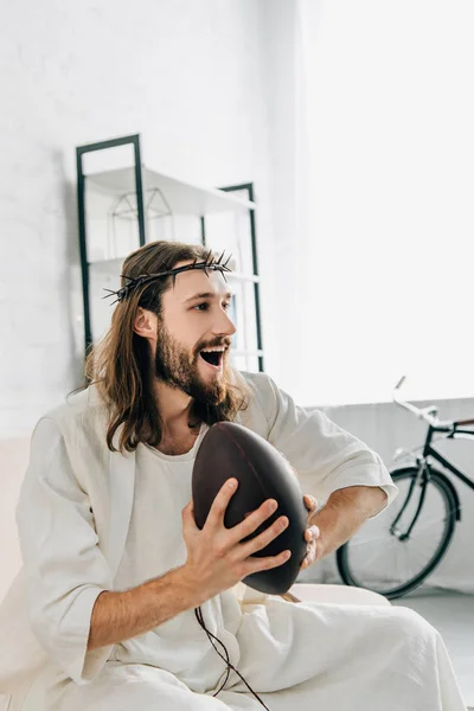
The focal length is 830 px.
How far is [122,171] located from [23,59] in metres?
0.49

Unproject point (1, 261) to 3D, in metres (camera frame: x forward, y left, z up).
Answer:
(2.65, 0.75, 0.30)

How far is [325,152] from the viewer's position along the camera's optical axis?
14.1ft

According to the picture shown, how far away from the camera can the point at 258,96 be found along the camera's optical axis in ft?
14.8

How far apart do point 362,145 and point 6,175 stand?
6.95ft

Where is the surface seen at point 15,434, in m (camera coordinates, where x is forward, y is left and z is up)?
(2.69, 0.72, -0.26)

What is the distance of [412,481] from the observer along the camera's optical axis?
352cm

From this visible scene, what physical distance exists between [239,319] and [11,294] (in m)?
1.75

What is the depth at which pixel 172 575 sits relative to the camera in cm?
117

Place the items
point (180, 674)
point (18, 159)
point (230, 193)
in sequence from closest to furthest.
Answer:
point (180, 674), point (18, 159), point (230, 193)

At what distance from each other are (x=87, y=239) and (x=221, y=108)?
1510 mm

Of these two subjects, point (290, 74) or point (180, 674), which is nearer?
point (180, 674)

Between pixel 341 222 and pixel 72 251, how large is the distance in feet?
5.62

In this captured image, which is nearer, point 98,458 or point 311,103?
point 98,458

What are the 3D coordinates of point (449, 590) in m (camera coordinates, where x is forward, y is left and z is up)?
(3.65, -0.94, -1.04)

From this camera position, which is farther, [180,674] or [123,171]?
[123,171]

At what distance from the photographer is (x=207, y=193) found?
3496 millimetres

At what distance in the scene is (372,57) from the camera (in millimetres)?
4211

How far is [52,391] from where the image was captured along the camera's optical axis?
9.39ft

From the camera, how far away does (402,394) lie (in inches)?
156

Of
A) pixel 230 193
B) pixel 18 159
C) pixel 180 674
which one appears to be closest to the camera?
pixel 180 674

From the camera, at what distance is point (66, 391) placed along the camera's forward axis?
2949 millimetres

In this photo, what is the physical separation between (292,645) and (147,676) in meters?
0.30
